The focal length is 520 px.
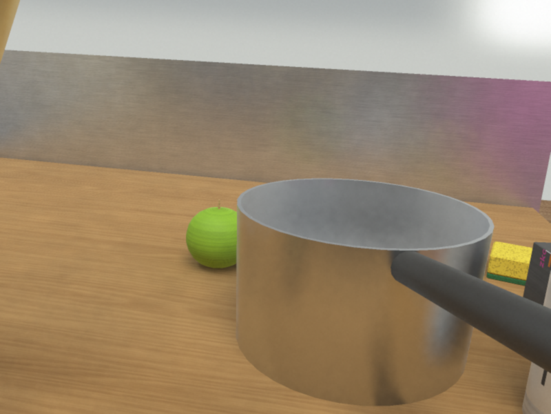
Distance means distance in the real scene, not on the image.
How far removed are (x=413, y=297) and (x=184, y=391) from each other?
0.169 metres

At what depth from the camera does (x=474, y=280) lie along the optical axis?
249mm

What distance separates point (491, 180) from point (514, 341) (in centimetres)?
77.6

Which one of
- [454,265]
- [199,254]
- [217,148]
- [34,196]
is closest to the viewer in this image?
[454,265]

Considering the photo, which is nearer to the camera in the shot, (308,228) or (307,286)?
(307,286)

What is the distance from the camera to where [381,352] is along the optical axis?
13.69 inches

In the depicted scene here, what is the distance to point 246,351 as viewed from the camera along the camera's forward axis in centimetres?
40.7

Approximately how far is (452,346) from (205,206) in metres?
0.509

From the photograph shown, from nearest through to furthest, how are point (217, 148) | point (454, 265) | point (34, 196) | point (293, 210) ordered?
point (454, 265), point (293, 210), point (34, 196), point (217, 148)

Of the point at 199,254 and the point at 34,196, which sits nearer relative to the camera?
the point at 199,254

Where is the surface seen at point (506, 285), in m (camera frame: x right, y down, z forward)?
(0.254, 0.086, 0.577)

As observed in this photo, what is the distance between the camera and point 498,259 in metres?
0.582

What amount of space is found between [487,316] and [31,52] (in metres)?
1.027

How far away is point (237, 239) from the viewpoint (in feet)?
1.339

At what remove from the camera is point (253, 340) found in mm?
394

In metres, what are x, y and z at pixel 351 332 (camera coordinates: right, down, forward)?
(0.050, 0.083, 0.345)

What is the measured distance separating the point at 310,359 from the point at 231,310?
14.0cm

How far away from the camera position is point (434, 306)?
0.346 m

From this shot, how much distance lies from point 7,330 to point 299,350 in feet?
0.807

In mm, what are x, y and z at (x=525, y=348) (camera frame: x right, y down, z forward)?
(94, 53, 197)

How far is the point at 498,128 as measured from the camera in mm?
895

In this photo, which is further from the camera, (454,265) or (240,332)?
(240,332)

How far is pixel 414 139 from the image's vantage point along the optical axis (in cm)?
92.5
